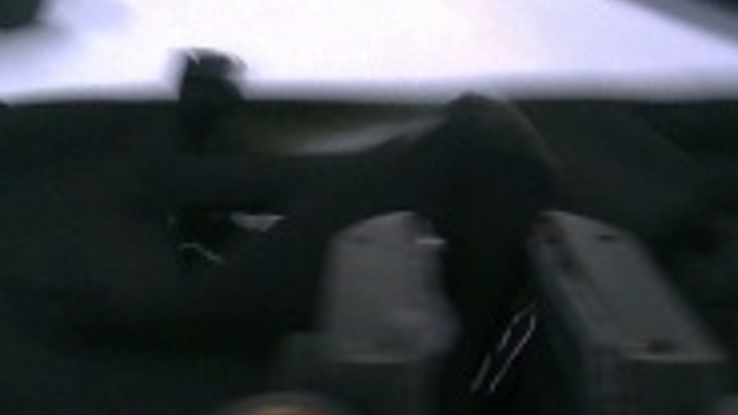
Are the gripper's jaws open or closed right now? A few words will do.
Open, with a gap between
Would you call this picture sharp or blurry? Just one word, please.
Blurry
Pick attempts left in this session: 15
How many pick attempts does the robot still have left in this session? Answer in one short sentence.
There are 15 pick attempts left.
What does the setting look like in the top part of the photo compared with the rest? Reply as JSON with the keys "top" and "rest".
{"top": "bright white", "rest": "dark"}
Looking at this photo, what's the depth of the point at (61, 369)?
about 14 centimeters
